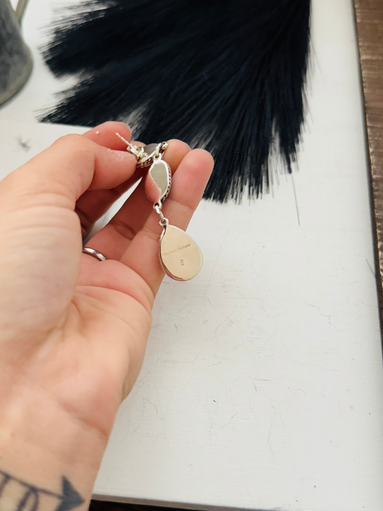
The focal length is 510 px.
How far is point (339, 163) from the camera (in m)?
0.236
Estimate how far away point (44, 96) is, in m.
0.248
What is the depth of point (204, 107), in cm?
24.6
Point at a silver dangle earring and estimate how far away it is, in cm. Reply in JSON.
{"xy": [171, 236], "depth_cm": 19.3}
